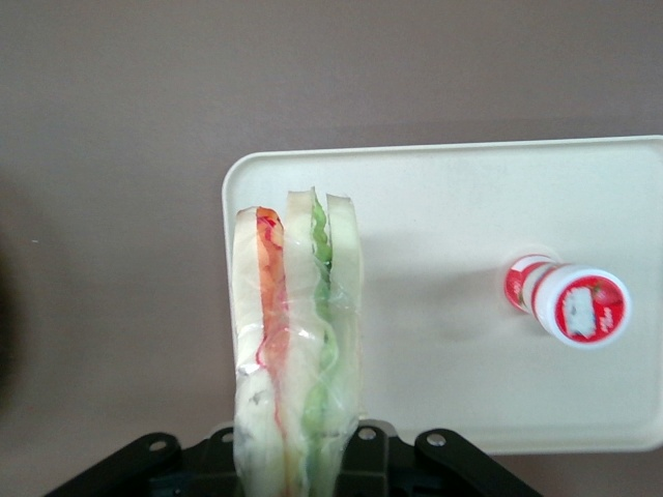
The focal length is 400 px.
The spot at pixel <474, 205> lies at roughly thirty-three centimetres from the camera.
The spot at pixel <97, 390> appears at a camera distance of thirty-six centimetres.
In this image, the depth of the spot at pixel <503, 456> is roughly thirty-six centimetres.
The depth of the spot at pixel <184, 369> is thirty-six centimetres.
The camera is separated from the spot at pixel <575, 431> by thirty-five centimetres.
